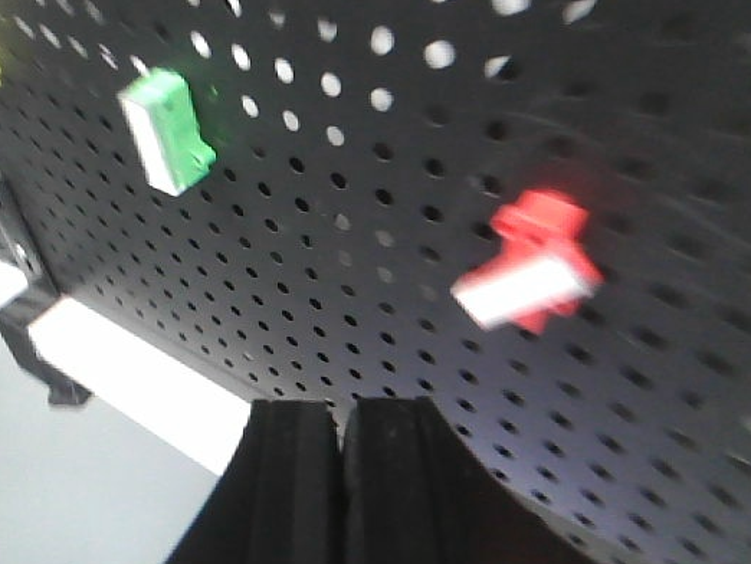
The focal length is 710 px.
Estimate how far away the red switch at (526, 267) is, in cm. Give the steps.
Actual size ~ 4.4 cm
Opposite edges: (469, 317), (588, 214)
Size in pixels = sqrt((588 - 469)**2 + (317 - 214)**2) = 157 px
Distance = focal length * actual size / size in pixels = 710 * 4.4 / 157 = 19.9 cm
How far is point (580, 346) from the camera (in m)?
0.21
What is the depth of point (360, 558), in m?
0.07
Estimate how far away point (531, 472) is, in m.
0.26
